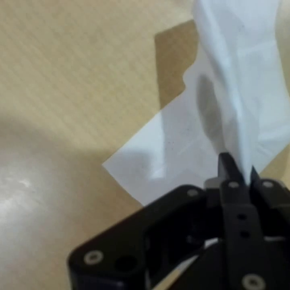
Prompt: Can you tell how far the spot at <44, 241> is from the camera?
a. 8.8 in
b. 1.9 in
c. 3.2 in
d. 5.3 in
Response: a

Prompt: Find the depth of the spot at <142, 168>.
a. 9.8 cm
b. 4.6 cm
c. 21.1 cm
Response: c

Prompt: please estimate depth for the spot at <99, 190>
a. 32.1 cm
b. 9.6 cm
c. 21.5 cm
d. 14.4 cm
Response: c

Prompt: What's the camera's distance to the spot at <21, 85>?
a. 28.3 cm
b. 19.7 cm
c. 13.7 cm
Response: b

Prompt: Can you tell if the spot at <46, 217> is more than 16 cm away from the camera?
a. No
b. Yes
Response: b

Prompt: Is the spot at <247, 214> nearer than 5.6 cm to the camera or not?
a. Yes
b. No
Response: b

